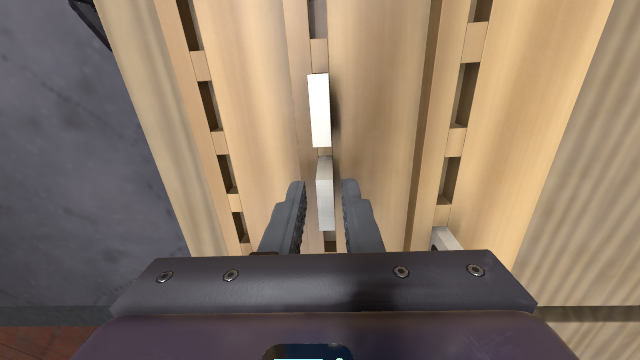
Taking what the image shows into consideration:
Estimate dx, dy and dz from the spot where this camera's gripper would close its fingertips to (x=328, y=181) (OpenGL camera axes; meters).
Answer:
(0.002, 0.008, 0.029)

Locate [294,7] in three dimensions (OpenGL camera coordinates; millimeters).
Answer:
(-15, 100, -135)

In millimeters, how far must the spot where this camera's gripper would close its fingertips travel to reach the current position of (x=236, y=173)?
83

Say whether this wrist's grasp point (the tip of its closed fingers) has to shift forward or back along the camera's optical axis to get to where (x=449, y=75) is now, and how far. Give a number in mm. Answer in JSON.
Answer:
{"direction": "back", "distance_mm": 30}

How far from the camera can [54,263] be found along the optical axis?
141.0 cm

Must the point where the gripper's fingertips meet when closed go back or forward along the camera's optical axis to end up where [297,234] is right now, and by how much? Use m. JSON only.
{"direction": "back", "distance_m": 0.048}

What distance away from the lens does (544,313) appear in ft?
1.003

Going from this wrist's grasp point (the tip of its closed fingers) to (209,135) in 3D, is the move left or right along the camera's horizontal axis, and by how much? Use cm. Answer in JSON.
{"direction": "left", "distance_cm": 9.1}

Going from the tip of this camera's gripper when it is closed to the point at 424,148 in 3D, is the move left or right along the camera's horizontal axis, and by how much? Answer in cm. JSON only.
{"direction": "right", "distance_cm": 6.6}

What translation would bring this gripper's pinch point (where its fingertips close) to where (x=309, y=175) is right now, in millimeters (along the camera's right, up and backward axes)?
(-11, 12, -16)

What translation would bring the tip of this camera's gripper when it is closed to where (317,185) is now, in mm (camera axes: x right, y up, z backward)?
(-4, 5, 28)

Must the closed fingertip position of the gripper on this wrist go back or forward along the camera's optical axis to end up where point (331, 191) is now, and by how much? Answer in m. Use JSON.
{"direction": "back", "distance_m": 0.026}

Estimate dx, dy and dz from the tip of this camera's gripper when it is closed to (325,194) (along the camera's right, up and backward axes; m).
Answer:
(0.000, 0.000, 0.025)

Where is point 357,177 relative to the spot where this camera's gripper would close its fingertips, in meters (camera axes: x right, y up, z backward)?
(0.026, 0.010, -0.015)

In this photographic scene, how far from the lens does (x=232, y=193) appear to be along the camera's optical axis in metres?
0.207

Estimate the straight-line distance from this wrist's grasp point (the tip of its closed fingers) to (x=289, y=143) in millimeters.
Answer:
51

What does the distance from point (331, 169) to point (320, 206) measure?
2.5 centimetres

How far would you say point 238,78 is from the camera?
6.54 inches

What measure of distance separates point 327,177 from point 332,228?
0.114 feet
